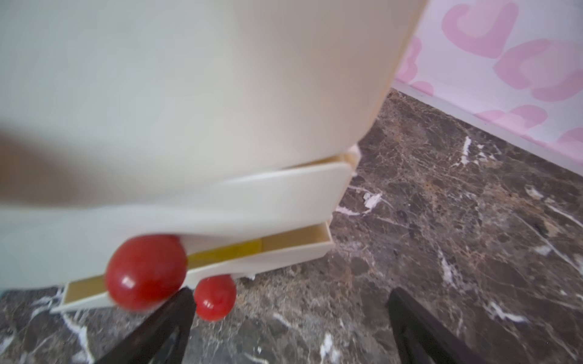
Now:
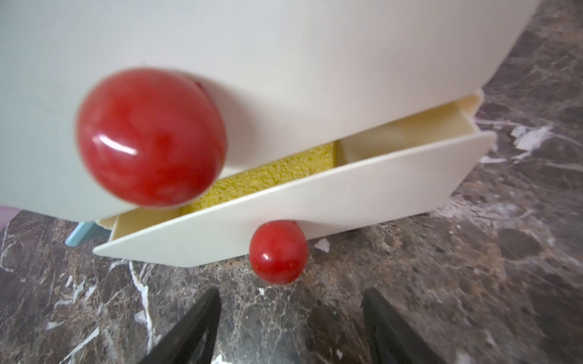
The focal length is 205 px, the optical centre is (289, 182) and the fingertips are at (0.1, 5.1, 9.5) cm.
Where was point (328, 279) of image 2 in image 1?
[253, 299]
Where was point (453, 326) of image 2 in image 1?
[324, 319]
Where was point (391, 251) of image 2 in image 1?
[295, 275]
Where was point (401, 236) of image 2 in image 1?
[301, 264]
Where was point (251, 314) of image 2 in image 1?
[194, 334]
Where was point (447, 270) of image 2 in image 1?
[324, 285]
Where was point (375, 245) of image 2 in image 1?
[285, 272]
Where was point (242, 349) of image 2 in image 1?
[187, 362]
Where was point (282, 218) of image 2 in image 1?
[220, 274]
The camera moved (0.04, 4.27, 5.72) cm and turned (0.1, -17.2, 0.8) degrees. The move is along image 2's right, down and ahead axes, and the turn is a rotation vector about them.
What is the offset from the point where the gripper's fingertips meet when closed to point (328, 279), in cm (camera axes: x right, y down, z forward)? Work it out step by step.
Match in image 1: (253, 299)
Lens distortion: small, but non-square pixels can throw off triangulation
Estimated depth ~ 13.1 cm
Right of the camera ~ 2.5 cm
Down from the camera ~ 5.8 cm
From the fingertips = (right, down, depth) - fingertips = (2.5, 5.8, 13.1) - (0.1, 5.1, 9.5) = (2.4, 0.7, 3.6) cm
Is that point where the fingertips would close? no
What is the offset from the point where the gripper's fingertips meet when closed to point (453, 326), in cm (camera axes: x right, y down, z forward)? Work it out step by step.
Match in image 1: (324, 319)
Lens distortion: small
Without the rotation = (324, 319) rotated by (-0.1, 17.2, -0.8) degrees = (395, 333)
Shift in x = 395 - 453 = -58 px
Pixels from centre = 395 - 289 = 106 px
Depth = (focal length * move right - pixels from centre * move ahead) / shift = (205 * 0.04 - 106 * 5.72) / (-58) = (8.2 - 606.32) / (-58) = -598.12 / (-58) = 10.3 cm
Right of the camera ~ 8.3 cm
Down from the camera ~ 6.8 cm
From the fingertips = (right, down, depth) - fingertips = (8.3, 6.8, 10.3) - (0.1, 5.1, 9.5) = (8.2, 1.7, 0.8) cm
Is that point where the fingertips would close? no
